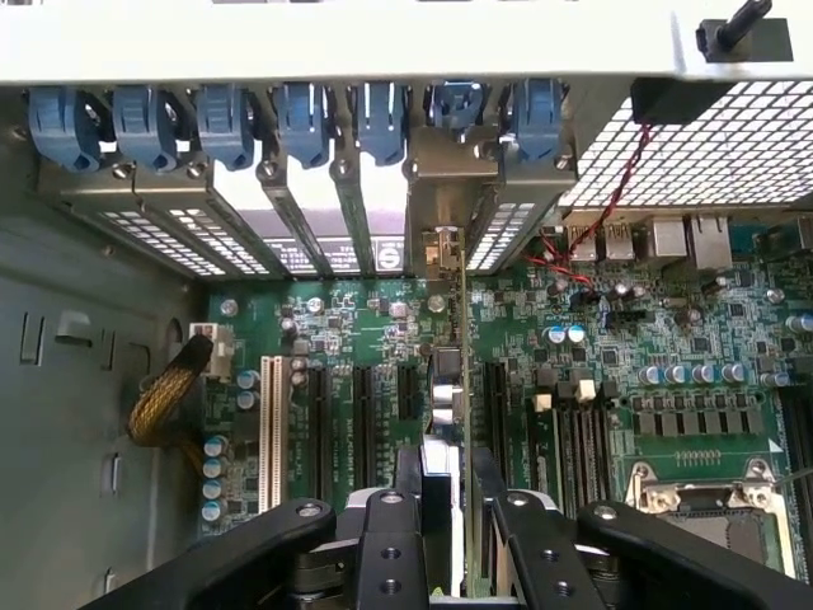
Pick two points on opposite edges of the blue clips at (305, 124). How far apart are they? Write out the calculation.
Real size ≈ 1.2 cm
Edge pixels: (278, 127), (325, 122)
Size in pixels = √((325 - 278)² + (127 - 122)²) = 47 px
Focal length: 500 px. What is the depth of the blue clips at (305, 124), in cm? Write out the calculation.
Depth = focal length × real size / size in pixels = 500 × 1.2 / 47 = 12.8 cm
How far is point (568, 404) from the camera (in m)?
0.224
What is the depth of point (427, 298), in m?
0.245
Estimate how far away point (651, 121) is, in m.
0.124
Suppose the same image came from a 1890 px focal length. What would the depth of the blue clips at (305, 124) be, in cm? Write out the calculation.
Depth = focal length × real size / size in pixels = 1890 × 1.2 / 47 = 48.3 cm
